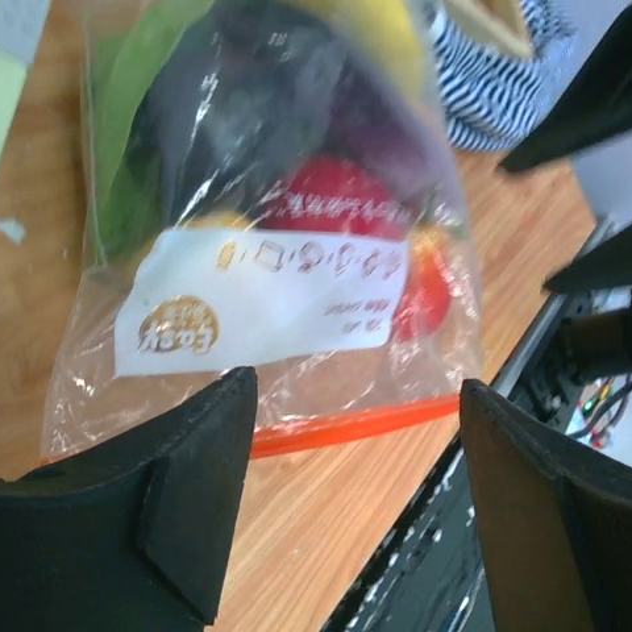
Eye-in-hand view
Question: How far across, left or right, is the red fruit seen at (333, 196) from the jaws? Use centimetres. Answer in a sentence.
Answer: The lateral offset of the red fruit seen at (333, 196) from the gripper fingertips is 1.1 centimetres left.

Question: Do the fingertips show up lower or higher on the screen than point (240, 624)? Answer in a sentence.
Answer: In the picture, the fingertips appear higher than point (240, 624).

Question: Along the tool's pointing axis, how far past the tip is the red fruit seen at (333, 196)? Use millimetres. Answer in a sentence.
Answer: To be level with the red fruit seen at (333, 196), the gripper must still advance 93 millimetres.

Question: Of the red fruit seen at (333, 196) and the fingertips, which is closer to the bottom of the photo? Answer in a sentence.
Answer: The fingertips are nearer the bottom of the photo than the red fruit seen at (333, 196).

